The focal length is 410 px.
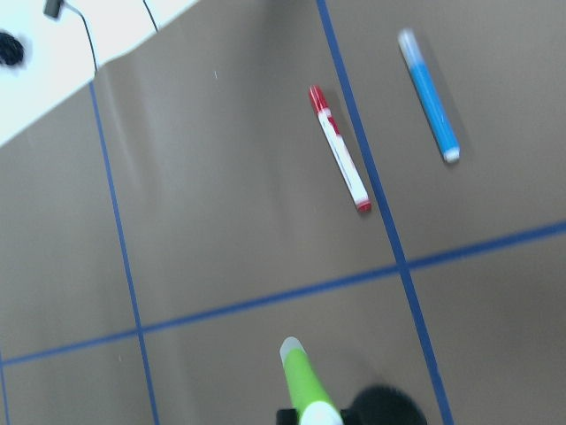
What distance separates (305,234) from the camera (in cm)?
47.4

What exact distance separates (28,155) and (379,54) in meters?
0.658

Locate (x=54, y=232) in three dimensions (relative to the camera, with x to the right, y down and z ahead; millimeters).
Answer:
(-400, 37, 713)

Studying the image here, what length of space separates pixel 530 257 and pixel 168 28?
1.753 ft

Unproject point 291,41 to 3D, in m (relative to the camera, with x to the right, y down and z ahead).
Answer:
(0.010, -0.202, 0.485)

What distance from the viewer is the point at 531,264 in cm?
36.4

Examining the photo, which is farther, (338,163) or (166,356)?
(166,356)

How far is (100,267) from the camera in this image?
0.651 metres

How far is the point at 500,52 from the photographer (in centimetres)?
37.7

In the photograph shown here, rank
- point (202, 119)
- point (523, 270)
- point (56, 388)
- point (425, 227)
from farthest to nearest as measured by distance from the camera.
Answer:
1. point (56, 388)
2. point (202, 119)
3. point (425, 227)
4. point (523, 270)

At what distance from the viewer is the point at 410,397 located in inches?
16.24

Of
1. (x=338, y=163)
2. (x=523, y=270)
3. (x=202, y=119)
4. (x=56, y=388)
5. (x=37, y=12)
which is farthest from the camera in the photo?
(x=37, y=12)

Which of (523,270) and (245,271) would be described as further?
(245,271)

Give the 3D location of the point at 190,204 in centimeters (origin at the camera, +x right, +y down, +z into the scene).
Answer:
(-12.7, -1.0, 56.0)

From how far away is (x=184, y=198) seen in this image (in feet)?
1.857

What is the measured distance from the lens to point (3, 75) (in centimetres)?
98.7

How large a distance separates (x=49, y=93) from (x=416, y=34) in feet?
2.665

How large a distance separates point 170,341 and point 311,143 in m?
0.340

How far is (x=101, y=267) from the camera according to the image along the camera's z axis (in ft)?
2.133

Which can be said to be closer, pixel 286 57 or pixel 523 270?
pixel 523 270

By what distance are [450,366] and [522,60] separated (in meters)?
0.293

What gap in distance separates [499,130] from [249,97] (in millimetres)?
286

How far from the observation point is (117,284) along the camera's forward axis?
0.631 m
